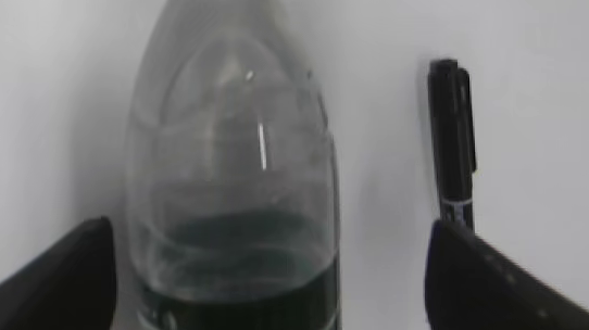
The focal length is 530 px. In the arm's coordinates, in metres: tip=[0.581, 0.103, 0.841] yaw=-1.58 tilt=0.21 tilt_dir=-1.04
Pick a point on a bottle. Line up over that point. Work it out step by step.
Bottle: at (234, 216)
Where the gripper would land: (263, 254)
Error right in the image ≈ -0.007 m
Error up in the image ≈ 0.010 m
Image right, in the arm's axes = (cos(yaw), sin(yaw)) = (cos(-1.58), sin(-1.58)) = (-0.009, -1.000)
Image up, in the arm's axes = (-sin(yaw), cos(yaw)) = (1.000, -0.009)
Move = error right × image right + error up × image up = -0.007 × (-0.009, -1.000) + 0.010 × (1.000, -0.009) = (0.010, 0.007) m
New position = tip + move = (0.581, 0.103) + (0.010, 0.007) = (0.591, 0.110) m
Length of the move = √(0.010² + 0.007²) = 0.012 m
Lined up already (within 0.02 m)? 0.012 < 0.02, so yes
